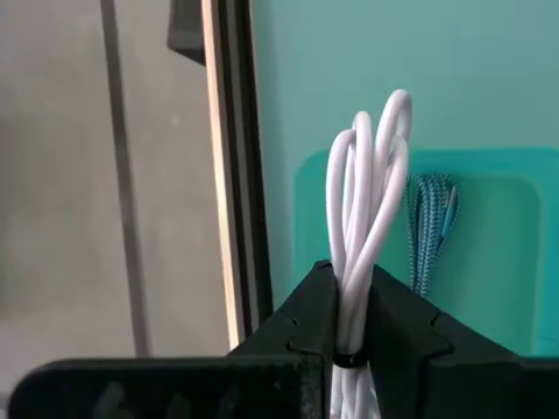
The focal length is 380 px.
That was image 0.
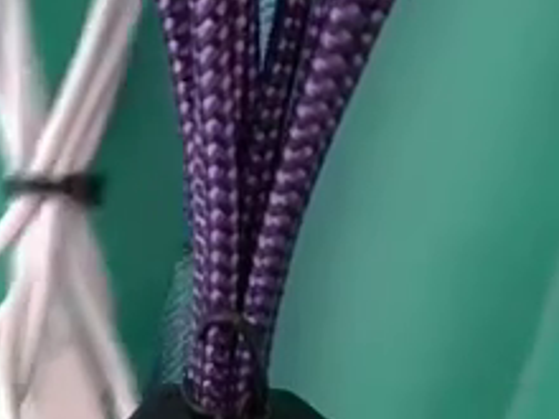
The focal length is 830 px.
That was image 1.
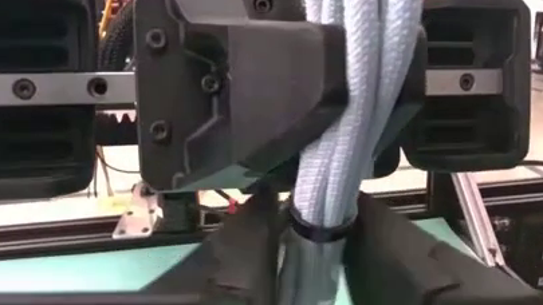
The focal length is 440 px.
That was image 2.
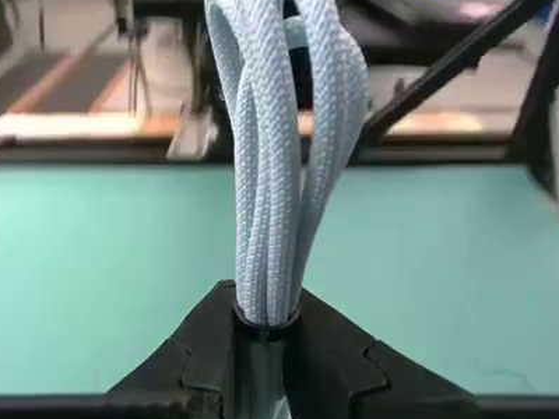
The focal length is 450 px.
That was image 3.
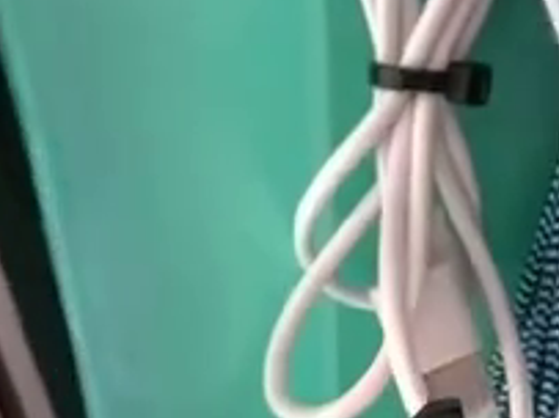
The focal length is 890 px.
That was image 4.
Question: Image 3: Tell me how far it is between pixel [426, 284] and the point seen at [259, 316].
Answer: 42.9 cm.

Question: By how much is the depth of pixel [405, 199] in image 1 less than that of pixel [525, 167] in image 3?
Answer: 54.9 cm.

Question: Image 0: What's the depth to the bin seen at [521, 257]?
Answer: 19.1 cm.

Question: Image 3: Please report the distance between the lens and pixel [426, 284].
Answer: 48.3 cm.

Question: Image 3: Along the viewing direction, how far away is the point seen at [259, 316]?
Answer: 8.5 cm.

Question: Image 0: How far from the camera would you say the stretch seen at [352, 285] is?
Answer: 8.8 cm.

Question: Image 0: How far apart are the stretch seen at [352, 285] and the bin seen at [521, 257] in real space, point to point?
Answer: 15.3 cm.

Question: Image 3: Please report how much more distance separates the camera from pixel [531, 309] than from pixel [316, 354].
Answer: 38.1 cm.

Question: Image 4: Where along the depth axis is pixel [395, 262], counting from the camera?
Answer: 12.6 cm.

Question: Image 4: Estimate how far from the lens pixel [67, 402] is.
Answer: 20.0 cm.

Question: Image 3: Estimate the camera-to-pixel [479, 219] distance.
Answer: 58.9 cm.

